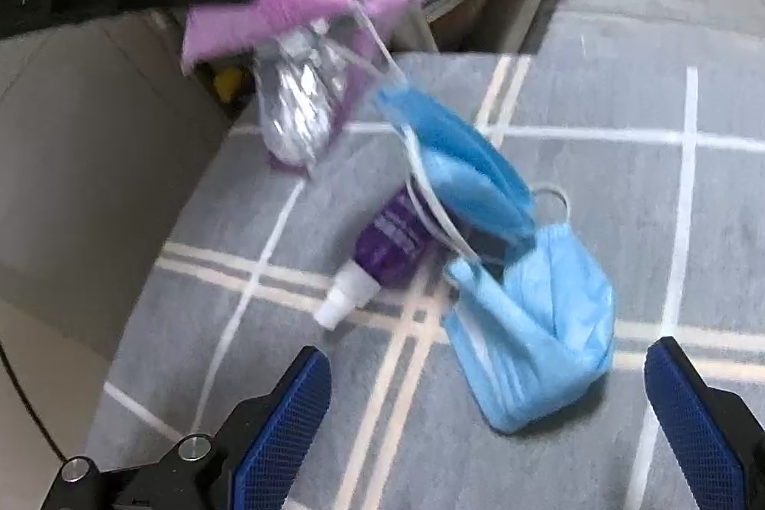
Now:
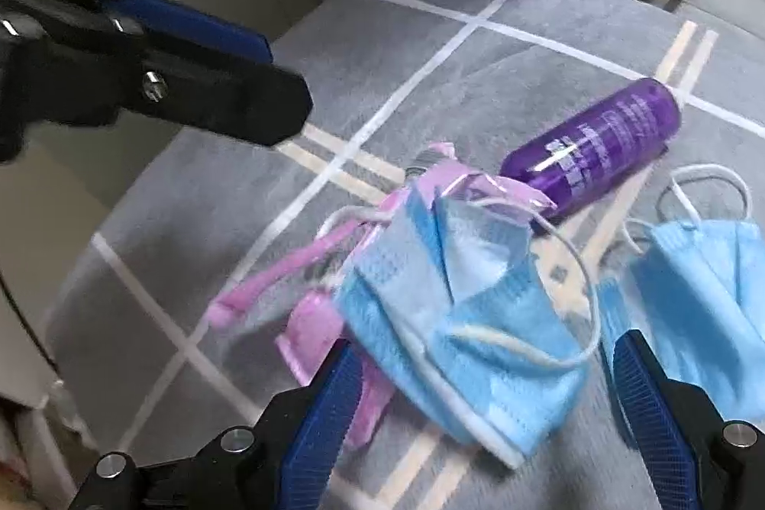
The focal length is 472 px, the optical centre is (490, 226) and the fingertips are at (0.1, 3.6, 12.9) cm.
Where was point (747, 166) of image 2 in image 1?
[568, 171]
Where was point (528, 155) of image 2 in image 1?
[366, 237]
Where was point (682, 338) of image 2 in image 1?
[501, 345]
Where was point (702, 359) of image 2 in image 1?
[515, 359]
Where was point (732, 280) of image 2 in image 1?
[549, 281]
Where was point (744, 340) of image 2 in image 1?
[529, 336]
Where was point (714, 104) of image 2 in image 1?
[532, 126]
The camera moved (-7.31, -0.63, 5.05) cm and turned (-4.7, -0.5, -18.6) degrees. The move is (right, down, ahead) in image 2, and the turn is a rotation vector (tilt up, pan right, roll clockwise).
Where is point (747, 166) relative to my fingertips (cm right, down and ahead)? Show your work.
In image 1: (568, 171)
Lens distortion: too large to triangulate
Depth by eye ≈ 21.2 cm
Right of the camera ≈ 13.1 cm
Down from the camera ≈ -3.0 cm
Offset = (right, down, depth) - fingertips = (13.1, -3.0, 21.2) - (0.1, 3.6, 12.9) = (13.0, -6.6, 8.3) cm
Between the fingers? no
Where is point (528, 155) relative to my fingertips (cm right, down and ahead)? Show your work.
In image 1: (366, 237)
Lens distortion: small
With the camera's turn undone = (366, 237) rotated by (4.7, 0.5, 18.6) degrees = (379, 159)
Shift in x = 379 - 528 = -149 px
Pixels from centre = 379 - 490 = -111 px
Depth = (focal length × move right - pixels from centre × move ahead) / shift = (472 × (-7.31) - (-111) × 5.05) / (-149) = (-3450.32 - (-560.55)) / (-149) = -2889.77 / (-149) = 19.4 cm
Right of the camera = (x - centre x) × depth / focal length = (528 - 490) × 19.4 / 472 = 1.6 cm
Down from the camera = (y - centre y) × depth / focal length = (155 - 226) × 19.4 / 472 = -2.9 cm
Offset = (right, down, depth) - fingertips = (1.6, -2.9, 19.4) - (0.1, 3.6, 12.9) = (1.5, -6.5, 6.5) cm
Between the fingers? no
